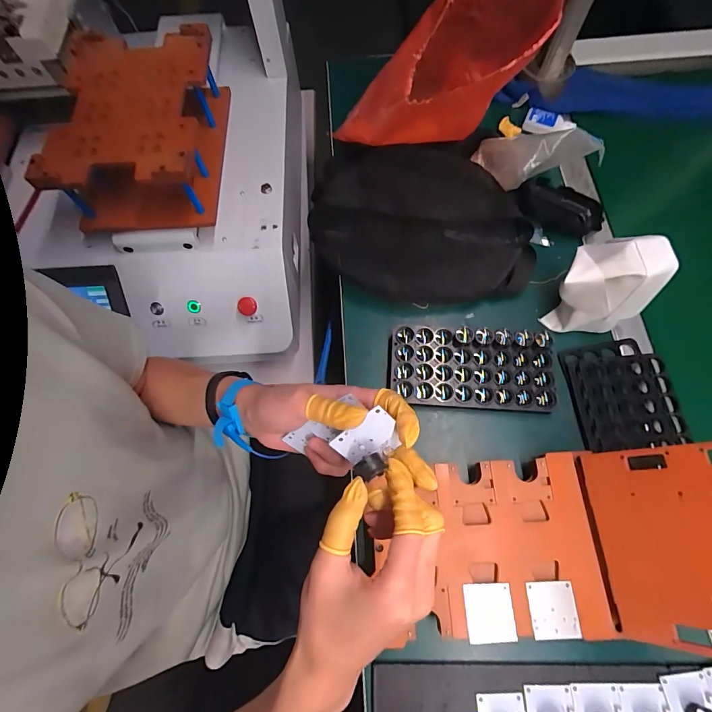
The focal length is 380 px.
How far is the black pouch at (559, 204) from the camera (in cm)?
53.5
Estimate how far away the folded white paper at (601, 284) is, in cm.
44.2
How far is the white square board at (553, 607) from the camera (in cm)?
36.0
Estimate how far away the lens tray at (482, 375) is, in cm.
46.0
